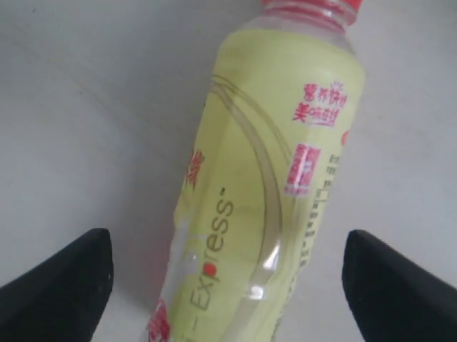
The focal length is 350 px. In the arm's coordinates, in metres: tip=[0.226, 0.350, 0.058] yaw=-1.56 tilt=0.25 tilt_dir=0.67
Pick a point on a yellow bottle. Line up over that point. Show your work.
Yellow bottle: pixel (265, 185)
Going straight down, the gripper lands at: (236, 238)
Offset right in the image ≈ 0.010 m
Offset up in the image ≈ 0.022 m
Image right, in the arm's axes = (cos(yaw), sin(yaw)) = (cos(-1.56), sin(-1.56)) = (0.011, -1.000)
Image up, in the arm's axes = (-sin(yaw), cos(yaw)) = (1.000, 0.011)
Move = offset right × image right + offset up × image up = 0.010 × (0.011, -1.000) + 0.022 × (1.000, 0.011) = (0.022, -0.010) m
Goal = tip + move = (0.226, 0.350) + (0.022, -0.010) = (0.248, 0.340) m
Distance to move = √(0.022² + (-0.010)²) = 0.024 m
Lined up already (within 0.02 m)? 0.024 ≥ 0.02, so no
